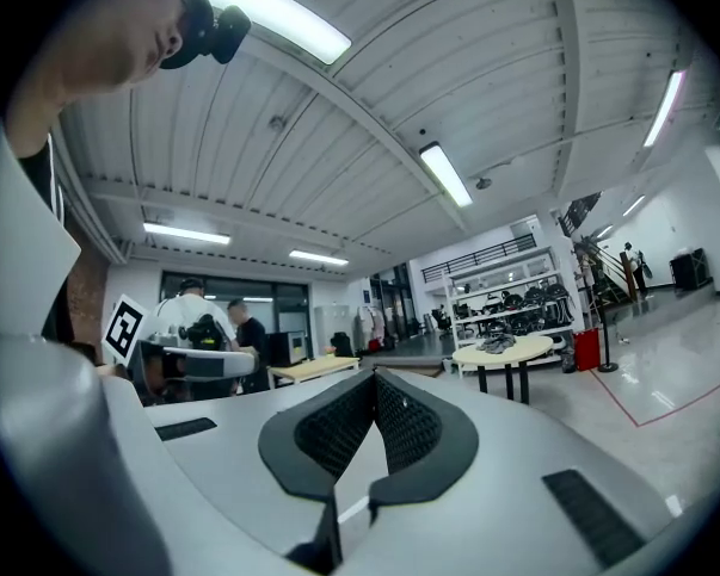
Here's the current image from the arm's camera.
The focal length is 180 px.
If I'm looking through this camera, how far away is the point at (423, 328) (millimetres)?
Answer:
8215
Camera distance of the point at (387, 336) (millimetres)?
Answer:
6113
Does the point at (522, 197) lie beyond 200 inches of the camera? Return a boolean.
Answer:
False
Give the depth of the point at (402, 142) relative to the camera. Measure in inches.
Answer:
57.5
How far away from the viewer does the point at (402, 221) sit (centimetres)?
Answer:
296.3
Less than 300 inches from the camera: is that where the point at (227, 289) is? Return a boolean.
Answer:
True
